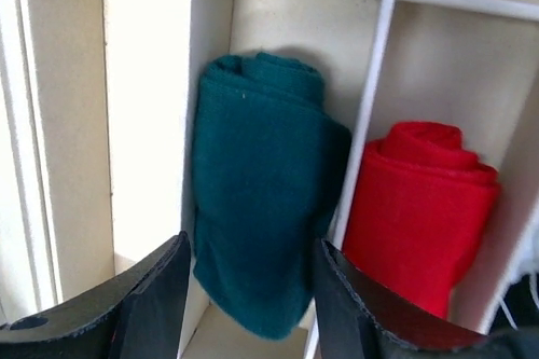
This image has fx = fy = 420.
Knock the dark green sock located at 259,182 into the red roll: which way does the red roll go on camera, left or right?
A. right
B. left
A
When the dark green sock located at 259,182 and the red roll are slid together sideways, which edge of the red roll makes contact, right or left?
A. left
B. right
A
